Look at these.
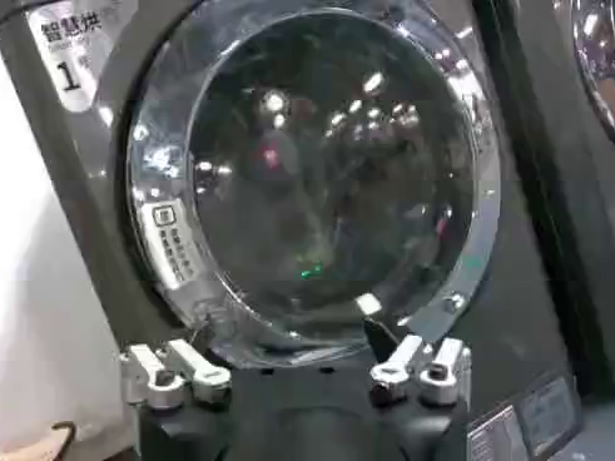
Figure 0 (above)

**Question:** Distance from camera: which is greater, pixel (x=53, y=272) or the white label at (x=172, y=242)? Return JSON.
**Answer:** {"result": "pixel (x=53, y=272)"}

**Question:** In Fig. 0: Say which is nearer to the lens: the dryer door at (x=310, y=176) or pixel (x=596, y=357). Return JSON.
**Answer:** {"result": "dryer door at (x=310, y=176)"}

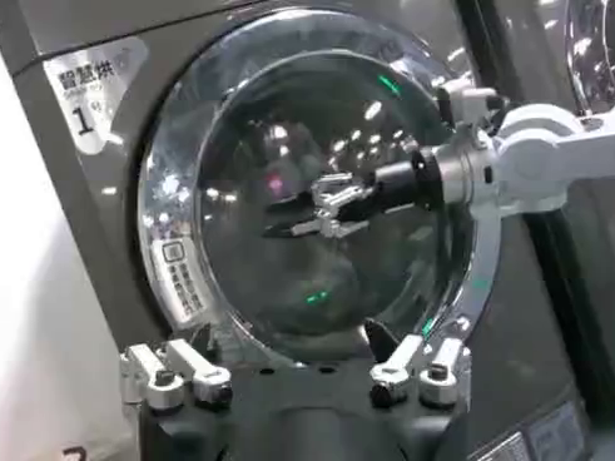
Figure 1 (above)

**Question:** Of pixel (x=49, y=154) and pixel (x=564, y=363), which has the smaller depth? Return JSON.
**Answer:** {"result": "pixel (x=49, y=154)"}

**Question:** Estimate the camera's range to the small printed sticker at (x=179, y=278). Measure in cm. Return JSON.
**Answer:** {"result_cm": 47.6}

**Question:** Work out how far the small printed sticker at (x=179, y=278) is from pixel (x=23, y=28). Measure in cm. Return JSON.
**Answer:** {"result_cm": 35.0}

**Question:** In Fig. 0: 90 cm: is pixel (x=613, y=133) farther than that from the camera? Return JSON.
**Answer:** {"result": false}

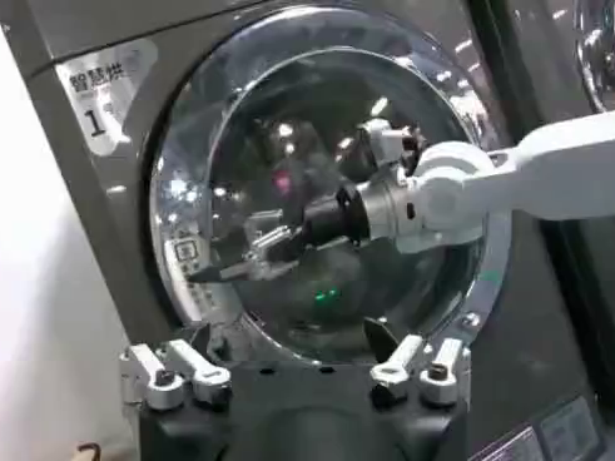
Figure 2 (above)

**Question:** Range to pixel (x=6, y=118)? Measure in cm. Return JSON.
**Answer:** {"result_cm": 104.4}

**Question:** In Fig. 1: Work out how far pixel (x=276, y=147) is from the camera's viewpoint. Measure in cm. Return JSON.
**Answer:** {"result_cm": 57.8}

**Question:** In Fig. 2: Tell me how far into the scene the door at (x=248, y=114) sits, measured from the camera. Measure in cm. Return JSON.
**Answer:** {"result_cm": 55.0}

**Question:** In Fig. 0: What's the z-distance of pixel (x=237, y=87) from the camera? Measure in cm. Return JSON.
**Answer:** {"result_cm": 54.6}

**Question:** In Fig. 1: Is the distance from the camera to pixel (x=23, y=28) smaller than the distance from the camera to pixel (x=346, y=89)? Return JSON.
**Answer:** {"result": true}

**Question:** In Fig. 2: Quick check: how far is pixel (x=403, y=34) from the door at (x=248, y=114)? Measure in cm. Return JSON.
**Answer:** {"result_cm": 24.5}

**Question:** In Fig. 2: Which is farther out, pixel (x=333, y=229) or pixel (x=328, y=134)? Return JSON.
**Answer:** {"result": "pixel (x=328, y=134)"}

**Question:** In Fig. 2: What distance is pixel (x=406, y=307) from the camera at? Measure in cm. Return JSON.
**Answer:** {"result_cm": 64.6}

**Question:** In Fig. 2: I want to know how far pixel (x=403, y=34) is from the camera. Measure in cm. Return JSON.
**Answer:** {"result_cm": 58.7}

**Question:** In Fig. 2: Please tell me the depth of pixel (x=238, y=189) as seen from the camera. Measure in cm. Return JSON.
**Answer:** {"result_cm": 56.2}

